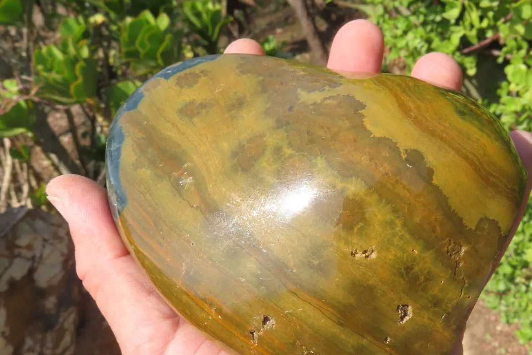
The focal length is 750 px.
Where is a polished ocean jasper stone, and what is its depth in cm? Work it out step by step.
Position in the image: (314, 216)
Edge pixels: (110, 139), (485, 281)
Size in the image = sqrt((485 - 110)^2 + (281 - 139)^2) = 401 px
Actual size: about 12.0 cm
Distance from the camera = focal length * actual size / size in the image = 750 * 12.0 / 401 = 22.4 cm
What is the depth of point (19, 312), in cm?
32.5
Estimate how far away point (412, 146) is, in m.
0.22
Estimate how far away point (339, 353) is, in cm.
22.3
